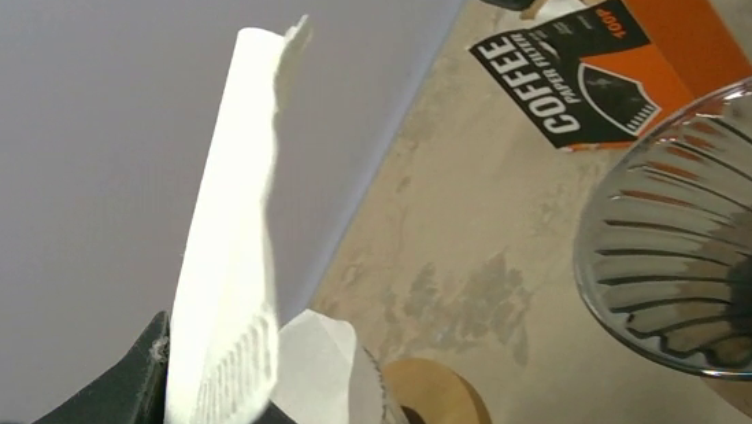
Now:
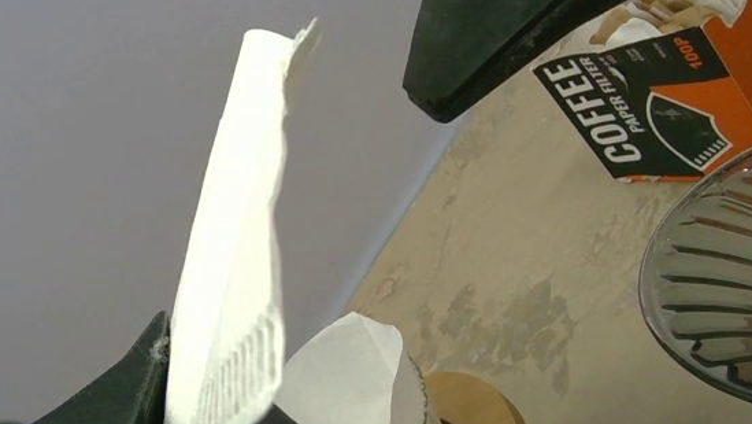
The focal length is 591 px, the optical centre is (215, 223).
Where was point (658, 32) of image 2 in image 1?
[582, 4]
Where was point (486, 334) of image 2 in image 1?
[448, 312]
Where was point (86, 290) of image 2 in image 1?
[50, 306]
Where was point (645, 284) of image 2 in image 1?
[580, 261]
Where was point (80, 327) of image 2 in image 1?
[46, 344]
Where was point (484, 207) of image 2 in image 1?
[437, 187]
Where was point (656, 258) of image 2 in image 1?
[588, 234]
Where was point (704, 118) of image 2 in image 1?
[632, 85]
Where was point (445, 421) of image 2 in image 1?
[409, 409]
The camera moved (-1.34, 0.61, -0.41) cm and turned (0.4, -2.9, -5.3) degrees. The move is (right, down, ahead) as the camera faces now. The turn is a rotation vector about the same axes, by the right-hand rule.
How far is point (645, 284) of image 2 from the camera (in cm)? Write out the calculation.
In image 1: (580, 261)
Lens distortion: small
With the camera's turn undone = (580, 261) rotated by (-0.4, 2.9, 5.3) degrees = (617, 303)
Shift in x = 617 − 645 = -28 px
Pixels from centre = 617 − 215 = 402 px
Depth = (focal length × move right − pixels from centre × move ahead) ÷ shift = (591 × (-1.34) − 402 × (-0.41)) ÷ (-28) = (-791.94 − (-164.82)) ÷ (-28) = -627.12 ÷ (-28) = 22.4 cm
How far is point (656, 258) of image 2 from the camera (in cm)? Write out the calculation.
In image 1: (588, 234)
Lens distortion: small
With the camera's turn undone = (588, 234) rotated by (-0.4, 2.9, 5.3) degrees = (628, 276)
Shift in x = 628 − 656 = -28 px
Pixels from centre = 628 − 215 = 413 px
Depth = (focal length × move right − pixels from centre × move ahead) ÷ shift = (591 × (-1.34) − 413 × (-0.41)) ÷ (-28) = (-791.94 − (-169.33)) ÷ (-28) = -622.61 ÷ (-28) = 22.2 cm
